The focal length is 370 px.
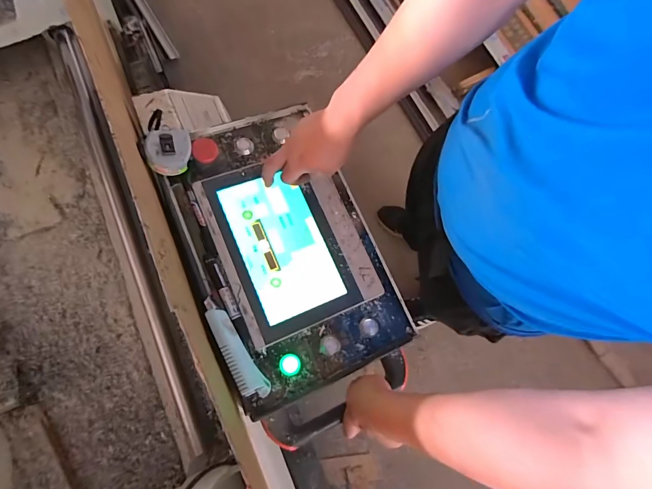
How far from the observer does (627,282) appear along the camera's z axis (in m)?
0.24

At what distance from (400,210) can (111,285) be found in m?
0.99

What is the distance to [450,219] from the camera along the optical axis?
41.7cm

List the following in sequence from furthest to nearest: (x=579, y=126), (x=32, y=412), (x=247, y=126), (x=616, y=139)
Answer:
(x=32, y=412)
(x=247, y=126)
(x=579, y=126)
(x=616, y=139)

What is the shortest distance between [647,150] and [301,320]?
431 mm

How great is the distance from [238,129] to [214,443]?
0.68 meters

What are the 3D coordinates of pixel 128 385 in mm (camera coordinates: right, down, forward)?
(-506, 361, 937)

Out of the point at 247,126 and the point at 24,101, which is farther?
the point at 24,101

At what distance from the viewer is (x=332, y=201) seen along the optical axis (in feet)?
1.96

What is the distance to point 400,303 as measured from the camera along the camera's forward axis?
579mm

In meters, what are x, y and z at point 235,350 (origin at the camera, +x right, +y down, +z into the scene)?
(-0.121, 0.143, 0.492)

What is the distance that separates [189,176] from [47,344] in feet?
2.43

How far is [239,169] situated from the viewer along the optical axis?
0.58 meters

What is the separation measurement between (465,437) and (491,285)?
16.2cm

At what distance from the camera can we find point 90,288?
0.99m

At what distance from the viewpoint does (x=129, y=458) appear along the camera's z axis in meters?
0.91

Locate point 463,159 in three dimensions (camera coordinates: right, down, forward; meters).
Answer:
(0.143, -0.088, 0.380)

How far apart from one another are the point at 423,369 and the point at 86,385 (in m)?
1.04

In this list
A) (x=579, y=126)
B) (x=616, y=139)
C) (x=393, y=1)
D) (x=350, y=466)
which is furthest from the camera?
(x=393, y=1)

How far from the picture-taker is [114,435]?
92.0cm

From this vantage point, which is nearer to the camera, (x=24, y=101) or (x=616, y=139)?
(x=616, y=139)

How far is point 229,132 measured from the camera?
1.991ft

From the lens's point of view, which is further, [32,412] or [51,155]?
[51,155]
